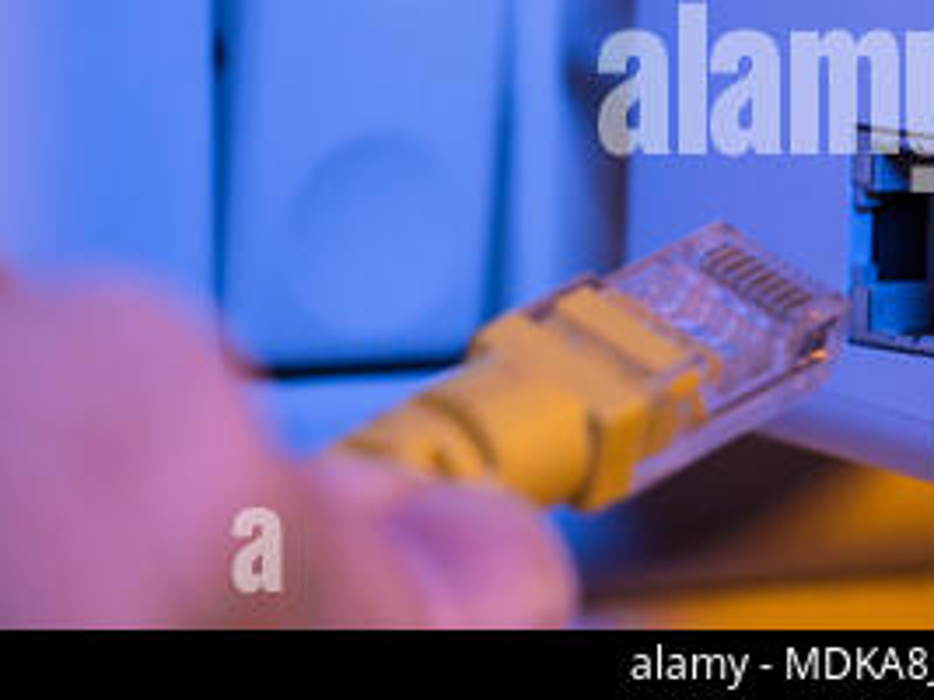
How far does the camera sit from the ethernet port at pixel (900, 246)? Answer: 22.8cm from the camera.
